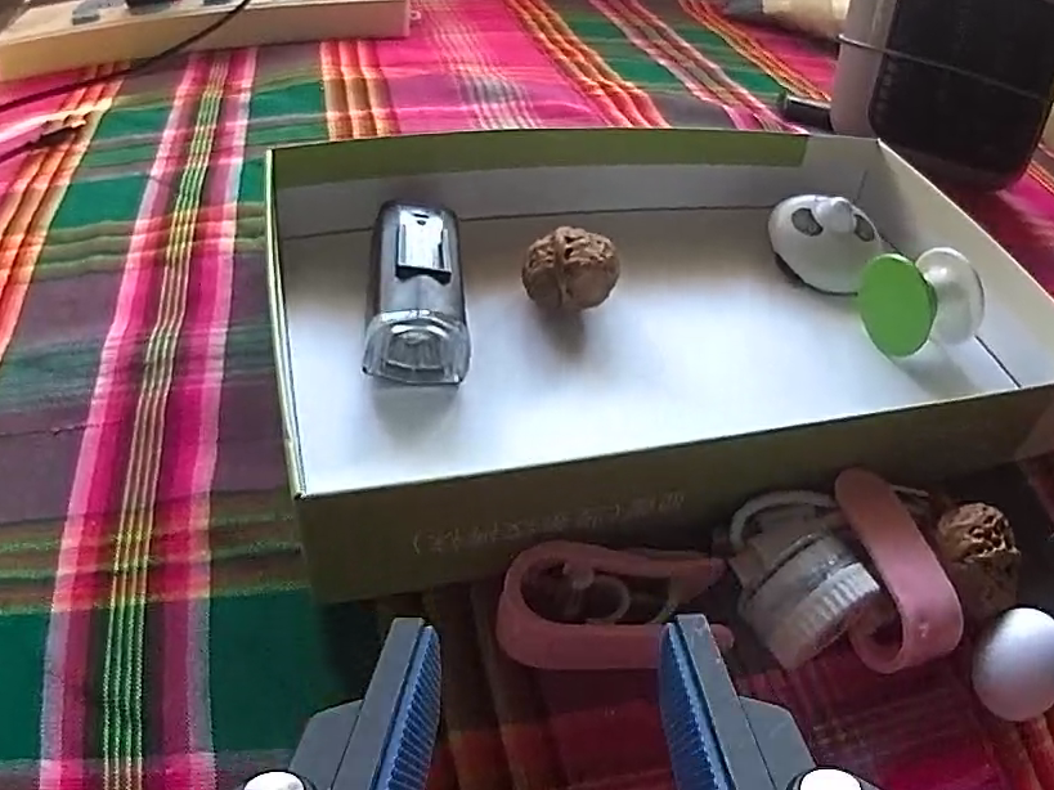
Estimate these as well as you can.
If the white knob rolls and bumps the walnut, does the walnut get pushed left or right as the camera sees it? Left
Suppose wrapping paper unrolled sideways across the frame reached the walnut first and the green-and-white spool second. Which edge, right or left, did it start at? Left
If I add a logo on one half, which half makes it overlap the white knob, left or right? Right
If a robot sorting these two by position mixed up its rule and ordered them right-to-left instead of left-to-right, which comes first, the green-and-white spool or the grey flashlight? The green-and-white spool
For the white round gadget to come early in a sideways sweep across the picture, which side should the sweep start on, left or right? Right
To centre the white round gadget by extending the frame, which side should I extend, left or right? Right
